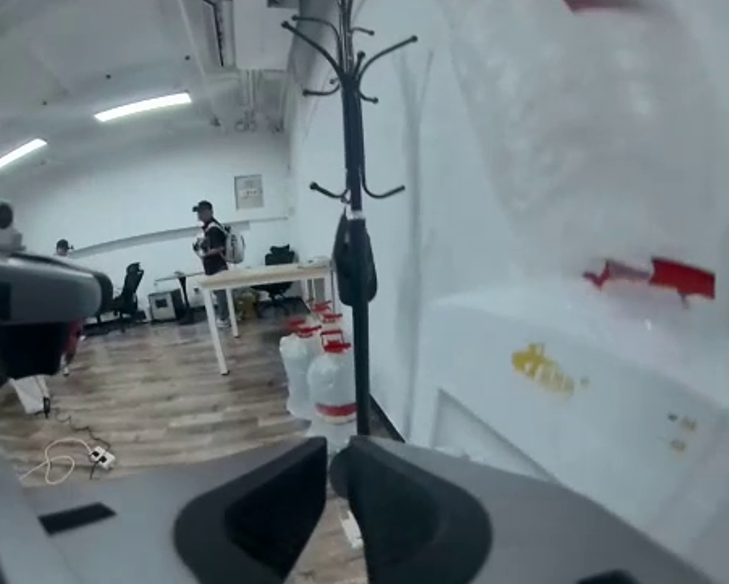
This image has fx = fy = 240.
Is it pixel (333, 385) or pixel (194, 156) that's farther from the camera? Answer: Pixel (194, 156).
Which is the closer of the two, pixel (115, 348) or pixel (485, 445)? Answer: Pixel (485, 445).
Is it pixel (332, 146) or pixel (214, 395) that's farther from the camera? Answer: Pixel (332, 146).
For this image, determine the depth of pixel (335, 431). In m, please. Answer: Approx. 1.02m.
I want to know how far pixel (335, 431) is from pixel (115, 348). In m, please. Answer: Approx. 3.18m.
